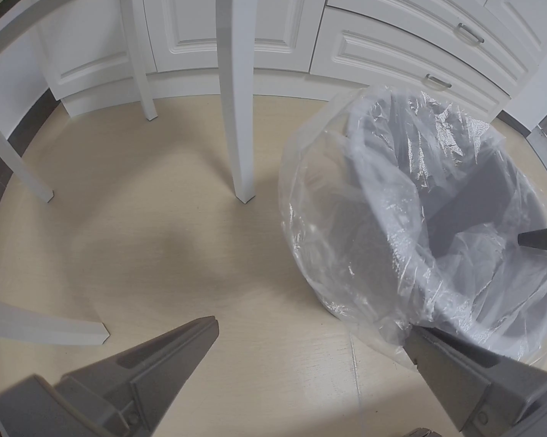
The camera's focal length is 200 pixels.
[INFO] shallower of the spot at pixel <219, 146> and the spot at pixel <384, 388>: The spot at pixel <384, 388>
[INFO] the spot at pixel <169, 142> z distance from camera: 17 inches
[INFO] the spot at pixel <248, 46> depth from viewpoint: 6 inches
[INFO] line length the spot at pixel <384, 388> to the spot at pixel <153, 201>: 20 inches
